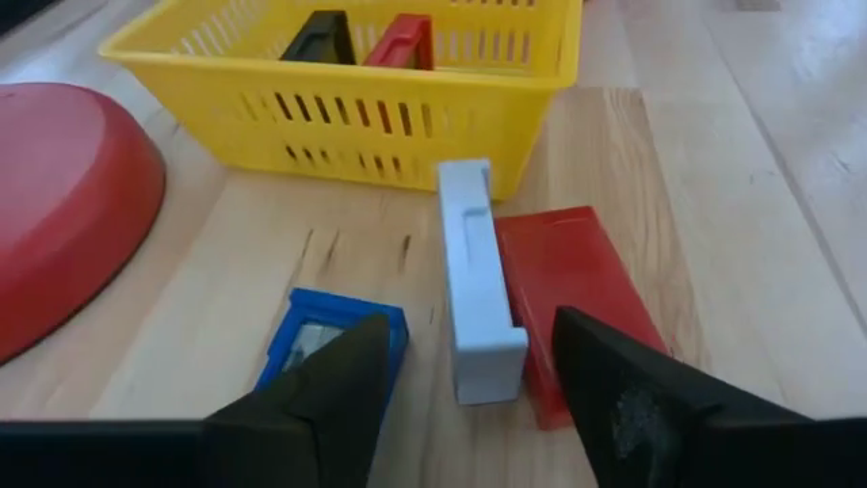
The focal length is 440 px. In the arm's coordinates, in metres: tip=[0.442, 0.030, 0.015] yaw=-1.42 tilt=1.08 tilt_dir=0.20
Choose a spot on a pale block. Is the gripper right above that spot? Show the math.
Pale block: at (477, 277)
Where the gripper would land: (477, 324)
Gap right in the image ≈ 0.001 m
Gap up in the image ≈ 0.006 m
Image right, in the arm's axes = (cos(yaw), sin(yaw)) = (cos(-1.42), sin(-1.42)) = (0.150, -0.989)
Image up, in the arm's axes = (-sin(yaw), cos(yaw)) = (0.989, 0.150)
Move = gap right × image right + gap up × image up = 0.001 × (0.150, -0.989) + 0.006 × (0.989, 0.150) = (0.006, 0.000) m
New position = tip + move = (0.442, 0.030) + (0.006, 0.000) = (0.448, 0.030) m
Length of the move = √(0.006² + 0.000²) = 0.006 m
Lined up (within 0.02 m)? 0.006 < 0.02, so yes
